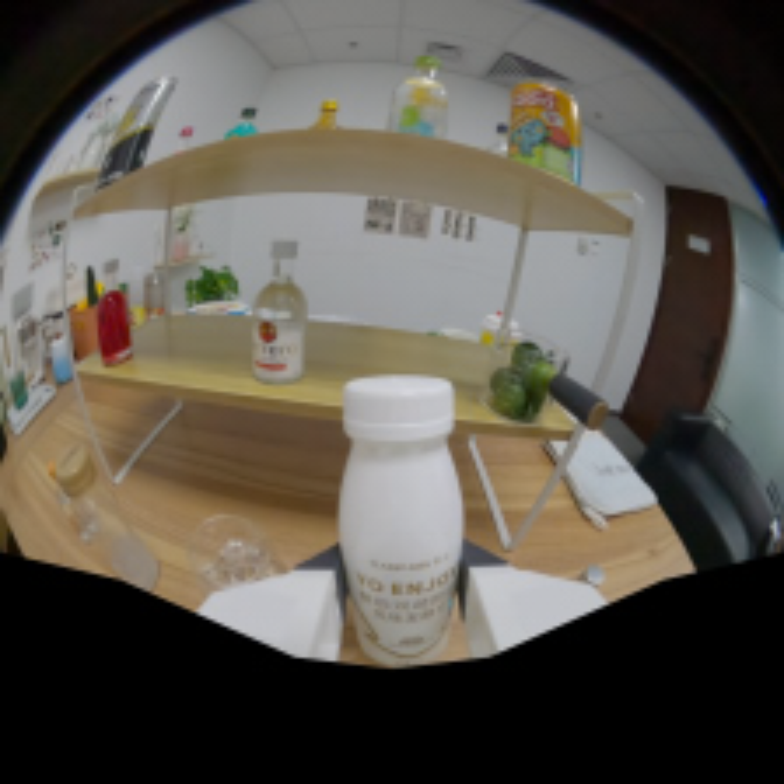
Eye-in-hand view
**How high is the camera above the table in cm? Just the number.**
26.2

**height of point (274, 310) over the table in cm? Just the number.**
21.4

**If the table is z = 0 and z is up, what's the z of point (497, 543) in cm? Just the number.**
0.0

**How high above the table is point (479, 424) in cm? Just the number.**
15.9

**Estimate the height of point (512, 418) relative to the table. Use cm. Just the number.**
16.4

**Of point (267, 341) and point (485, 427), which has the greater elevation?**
point (267, 341)

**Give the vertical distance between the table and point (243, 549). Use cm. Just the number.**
4.9

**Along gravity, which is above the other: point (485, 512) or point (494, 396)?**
point (494, 396)

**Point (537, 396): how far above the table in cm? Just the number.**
18.5

